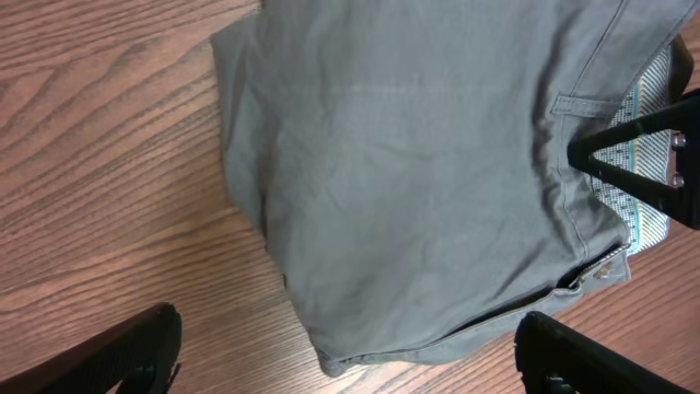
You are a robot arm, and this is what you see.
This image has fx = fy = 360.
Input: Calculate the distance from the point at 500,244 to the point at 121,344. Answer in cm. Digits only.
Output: 21.2
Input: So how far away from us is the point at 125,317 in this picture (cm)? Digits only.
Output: 25.0
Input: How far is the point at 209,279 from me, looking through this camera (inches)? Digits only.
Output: 10.1
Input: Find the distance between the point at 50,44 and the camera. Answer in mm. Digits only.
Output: 218
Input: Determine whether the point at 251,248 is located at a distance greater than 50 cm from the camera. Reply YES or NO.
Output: NO
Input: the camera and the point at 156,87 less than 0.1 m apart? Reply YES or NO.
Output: NO
